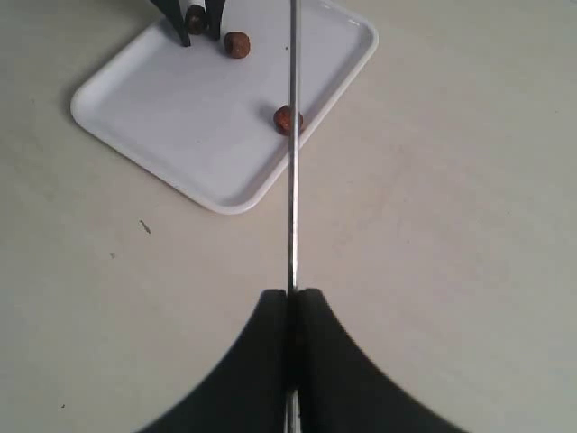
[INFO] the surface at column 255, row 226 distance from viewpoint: 368 mm
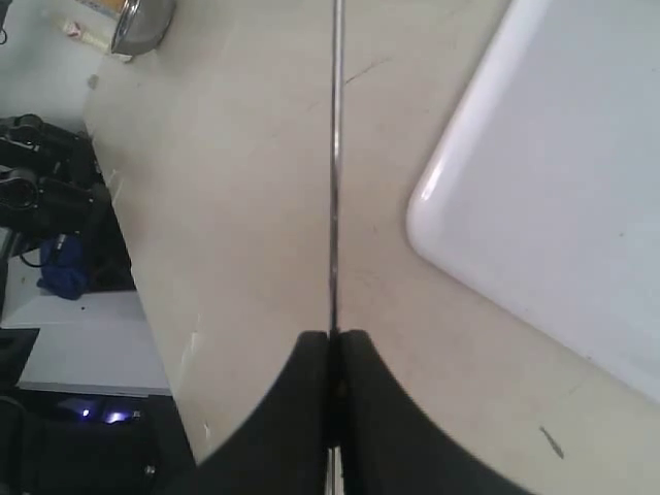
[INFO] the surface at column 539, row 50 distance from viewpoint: 272 mm
